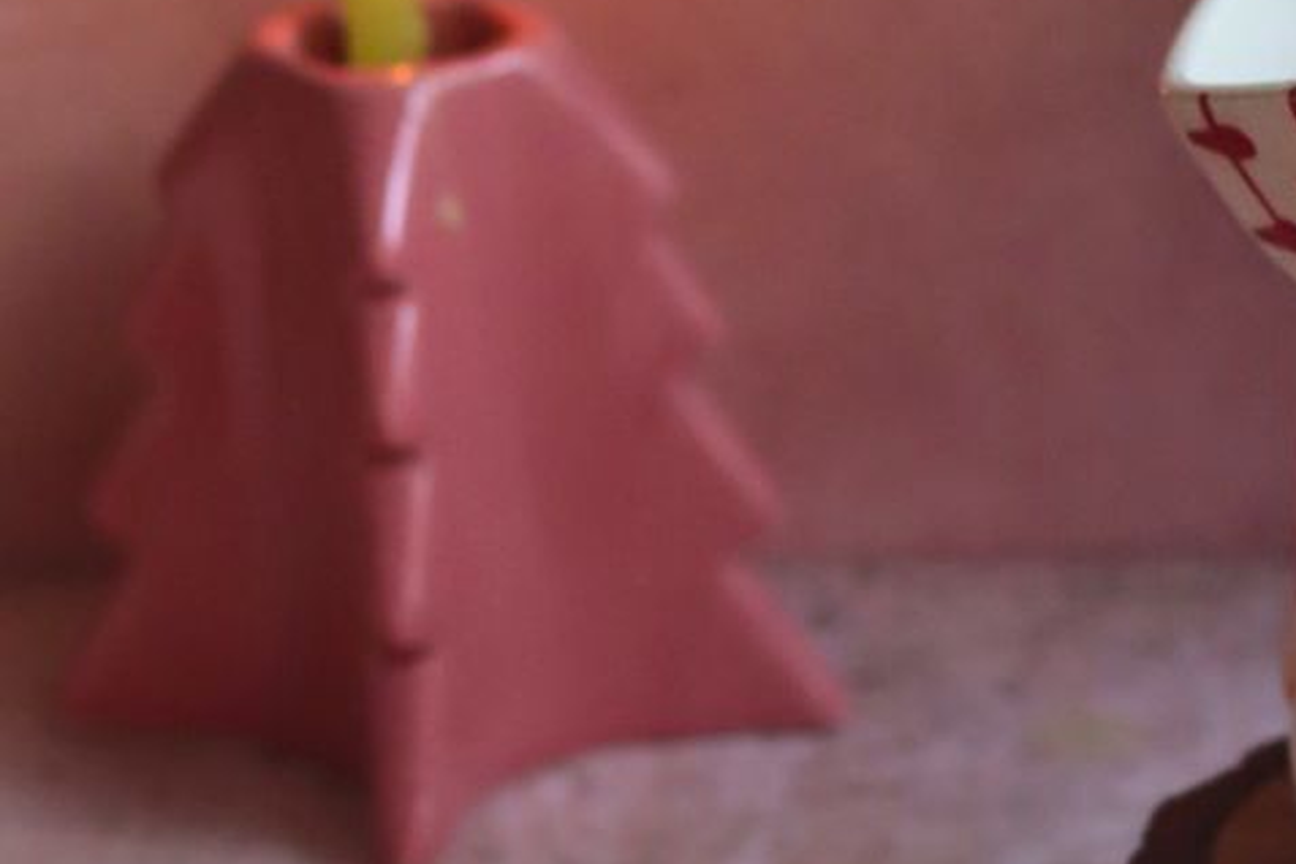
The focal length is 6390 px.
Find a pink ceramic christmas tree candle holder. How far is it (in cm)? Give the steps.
Pixel: (427, 438)
Edges: (321, 20), (495, 781)
Size in the image = sqrt((495 - 321)^2 + (781 - 20)^2) = 781 px
Physical size ≈ 11.4 cm
Depth = focal length * physical size / size in the image = 6390 * 11.4 / 781 = 93.3 cm
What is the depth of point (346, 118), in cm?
90.4
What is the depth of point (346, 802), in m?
0.934
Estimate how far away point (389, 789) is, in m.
0.911
